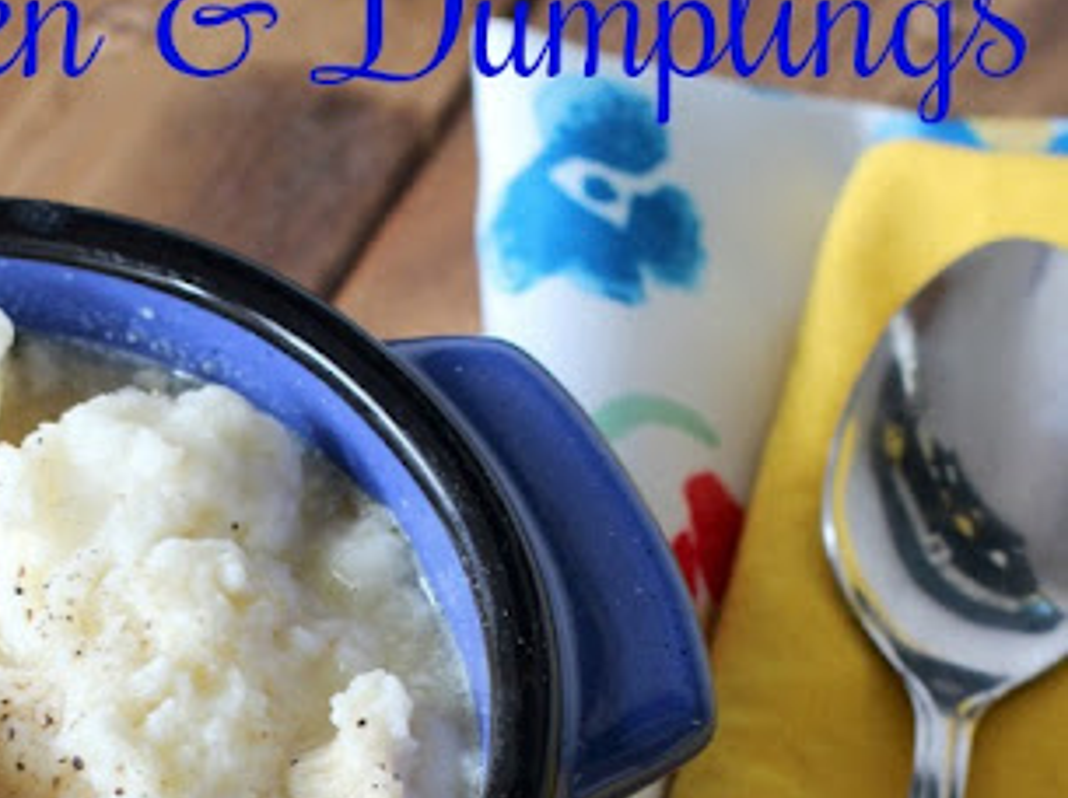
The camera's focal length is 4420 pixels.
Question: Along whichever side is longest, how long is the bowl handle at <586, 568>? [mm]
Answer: ~55 millimetres

